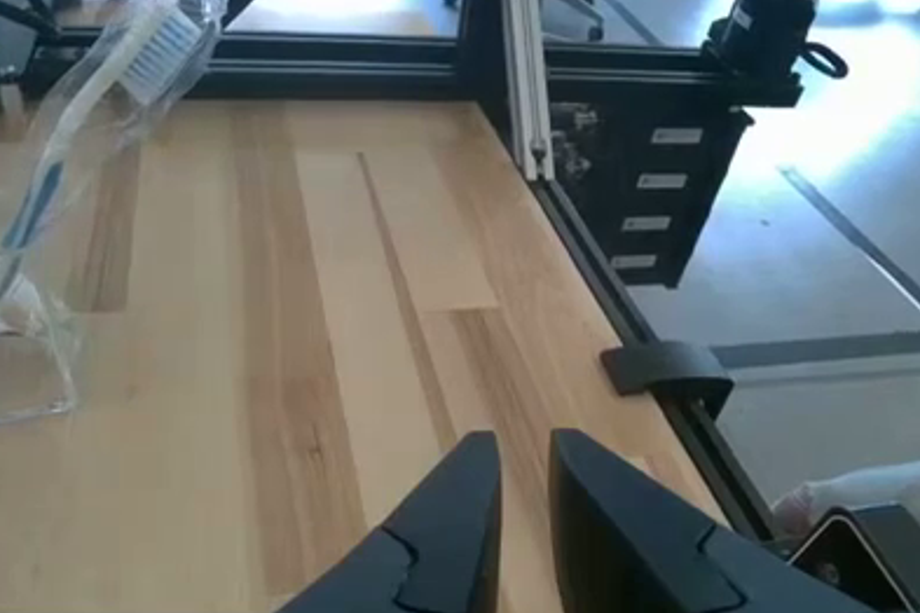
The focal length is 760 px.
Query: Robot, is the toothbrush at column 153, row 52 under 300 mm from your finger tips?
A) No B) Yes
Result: B
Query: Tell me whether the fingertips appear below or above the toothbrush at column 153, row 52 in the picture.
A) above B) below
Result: B
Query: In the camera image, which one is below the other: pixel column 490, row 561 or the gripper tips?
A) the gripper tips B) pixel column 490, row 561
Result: B
